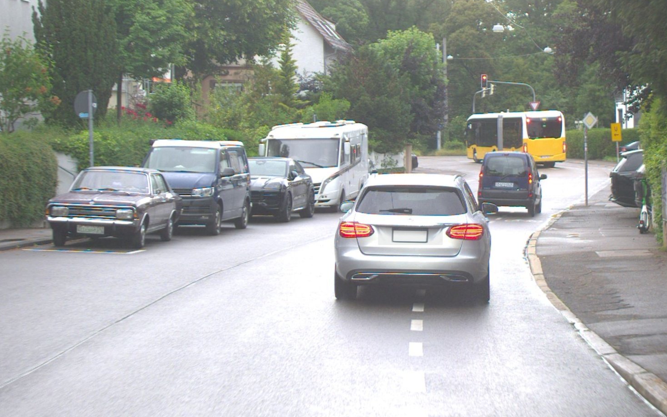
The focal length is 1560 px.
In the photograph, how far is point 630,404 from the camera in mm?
10552

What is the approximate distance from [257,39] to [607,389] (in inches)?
2140

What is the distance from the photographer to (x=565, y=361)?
13.0 metres

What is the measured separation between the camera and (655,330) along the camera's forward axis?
15.0 metres

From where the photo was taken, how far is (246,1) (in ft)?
209

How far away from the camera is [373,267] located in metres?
16.6

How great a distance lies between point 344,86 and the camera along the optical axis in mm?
77254

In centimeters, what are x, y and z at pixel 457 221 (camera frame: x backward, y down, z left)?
(-1658, 14, -132)

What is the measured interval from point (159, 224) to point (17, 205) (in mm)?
4105

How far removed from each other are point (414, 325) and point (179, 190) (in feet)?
46.8

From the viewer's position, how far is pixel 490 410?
406 inches

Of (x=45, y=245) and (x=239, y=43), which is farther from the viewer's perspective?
(x=239, y=43)

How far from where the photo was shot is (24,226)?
31985 mm

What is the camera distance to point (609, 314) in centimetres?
1692

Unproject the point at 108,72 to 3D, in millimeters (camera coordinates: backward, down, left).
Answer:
(-40101, -3485, 5801)

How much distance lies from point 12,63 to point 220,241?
20.6ft

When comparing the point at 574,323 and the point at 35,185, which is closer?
the point at 574,323

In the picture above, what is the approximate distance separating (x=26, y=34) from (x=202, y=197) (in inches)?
448

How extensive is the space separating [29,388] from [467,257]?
6.70m

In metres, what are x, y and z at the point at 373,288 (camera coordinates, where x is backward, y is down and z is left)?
(-16.63, 0.84, -0.43)

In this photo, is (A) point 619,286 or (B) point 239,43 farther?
(B) point 239,43

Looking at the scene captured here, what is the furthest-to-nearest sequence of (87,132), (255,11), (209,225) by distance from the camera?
(255,11) > (87,132) > (209,225)

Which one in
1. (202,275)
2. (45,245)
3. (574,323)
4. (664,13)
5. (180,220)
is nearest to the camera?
(664,13)
